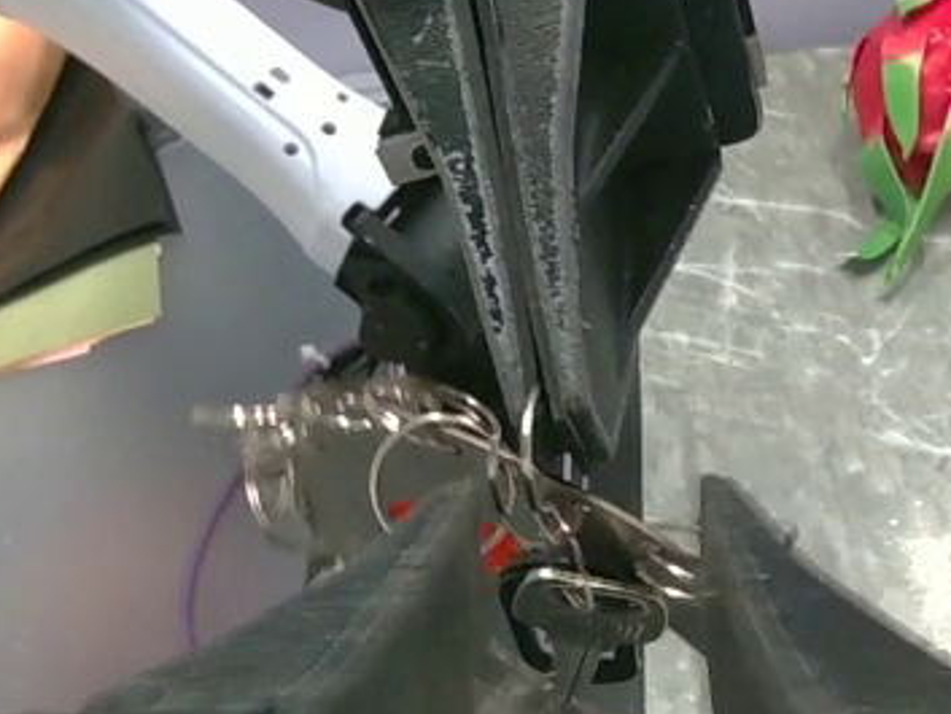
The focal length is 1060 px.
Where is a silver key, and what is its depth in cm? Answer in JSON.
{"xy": [588, 615], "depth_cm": 14.9}
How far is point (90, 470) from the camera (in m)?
0.580
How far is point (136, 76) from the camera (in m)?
0.438
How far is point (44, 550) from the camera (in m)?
0.551
